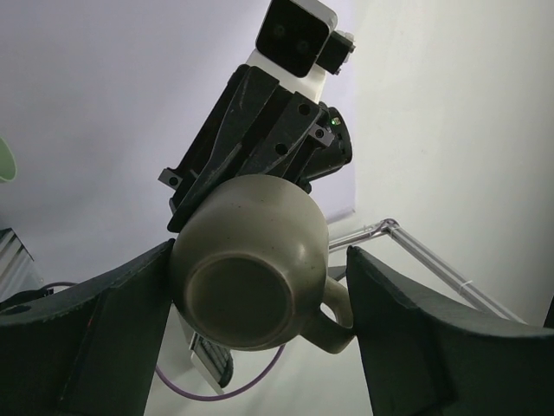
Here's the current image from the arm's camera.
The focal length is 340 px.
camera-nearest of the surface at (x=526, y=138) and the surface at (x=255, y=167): the surface at (x=255, y=167)
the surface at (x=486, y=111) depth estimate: 113 cm
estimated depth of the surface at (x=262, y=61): 23 cm
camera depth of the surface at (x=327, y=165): 31 cm
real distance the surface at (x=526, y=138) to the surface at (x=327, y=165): 131 cm
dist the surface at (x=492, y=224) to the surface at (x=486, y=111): 52 cm
